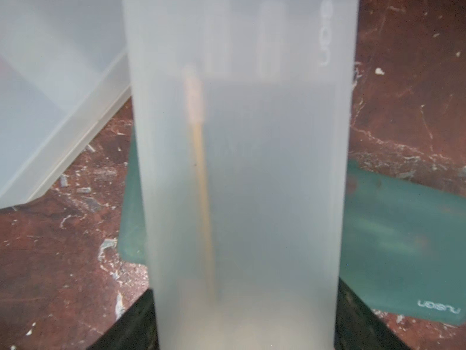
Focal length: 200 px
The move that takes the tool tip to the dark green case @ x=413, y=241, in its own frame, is 8.9 cm right, 0.8 cm up and 1.8 cm forward.
